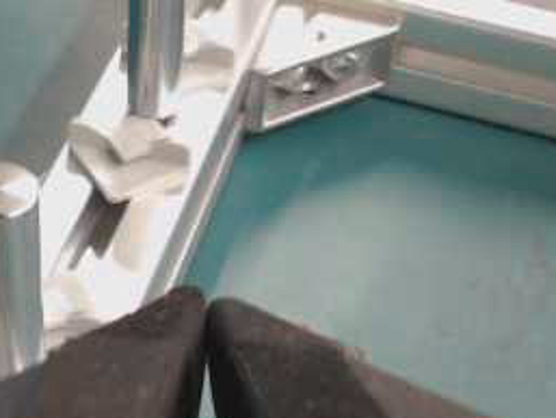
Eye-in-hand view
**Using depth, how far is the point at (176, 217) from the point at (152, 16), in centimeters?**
That's roughly 4.0 cm.

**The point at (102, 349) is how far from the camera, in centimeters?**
13.0 cm.

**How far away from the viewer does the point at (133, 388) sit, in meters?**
0.118 m or so.

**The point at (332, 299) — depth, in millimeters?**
Maybe 310 mm.

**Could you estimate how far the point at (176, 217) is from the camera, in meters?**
0.279 m or so.

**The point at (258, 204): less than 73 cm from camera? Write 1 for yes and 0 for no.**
1

